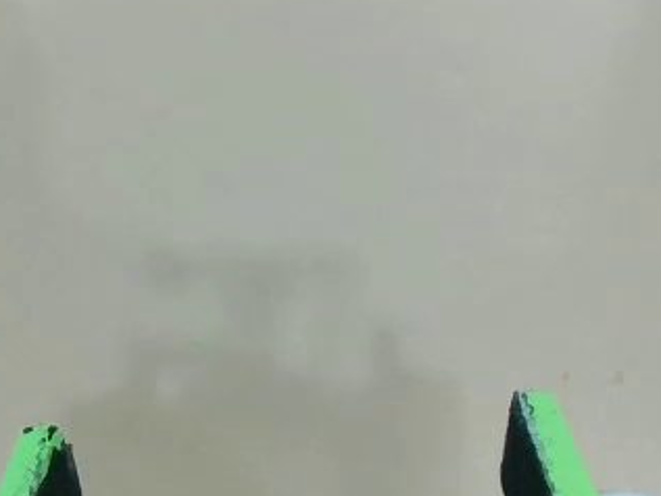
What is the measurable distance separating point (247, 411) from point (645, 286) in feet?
0.633

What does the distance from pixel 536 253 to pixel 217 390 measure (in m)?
0.152

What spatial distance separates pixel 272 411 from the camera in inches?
11.93

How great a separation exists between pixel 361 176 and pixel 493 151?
0.063 m

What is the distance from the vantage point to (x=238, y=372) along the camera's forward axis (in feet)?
0.994

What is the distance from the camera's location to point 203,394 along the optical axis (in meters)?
0.299

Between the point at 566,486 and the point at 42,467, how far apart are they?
0.082 metres

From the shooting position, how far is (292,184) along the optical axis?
31.8 centimetres

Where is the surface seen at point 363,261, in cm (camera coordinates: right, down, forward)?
(1.4, 0.6, 31.8)

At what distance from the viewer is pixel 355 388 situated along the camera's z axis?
12.21 inches

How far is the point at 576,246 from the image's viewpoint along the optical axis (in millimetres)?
336

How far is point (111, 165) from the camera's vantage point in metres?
0.307

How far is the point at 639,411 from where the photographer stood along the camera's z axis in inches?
13.01

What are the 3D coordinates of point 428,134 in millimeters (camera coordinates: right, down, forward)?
(44, -50, 331)

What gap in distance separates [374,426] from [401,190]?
3.95 inches

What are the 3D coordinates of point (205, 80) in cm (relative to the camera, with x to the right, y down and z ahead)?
(-5.3, -7.3, 32.0)

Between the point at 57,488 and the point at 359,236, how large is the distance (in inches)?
8.54

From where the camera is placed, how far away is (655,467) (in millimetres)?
329
